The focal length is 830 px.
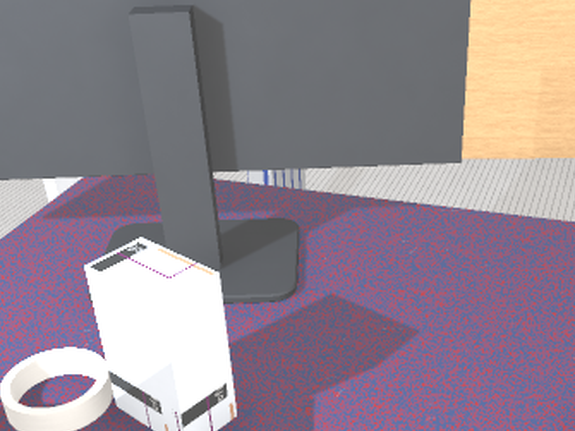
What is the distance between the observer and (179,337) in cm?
61.8

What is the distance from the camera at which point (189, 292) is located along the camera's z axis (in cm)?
61.4

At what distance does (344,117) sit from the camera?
842 millimetres

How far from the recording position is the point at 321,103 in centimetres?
83.6

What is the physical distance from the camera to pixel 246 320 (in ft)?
2.71

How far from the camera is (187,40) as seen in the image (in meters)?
0.79

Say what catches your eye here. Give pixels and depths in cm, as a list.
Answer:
- box (163, 339): 61.3 cm

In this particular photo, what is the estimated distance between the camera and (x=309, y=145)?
2.811 ft
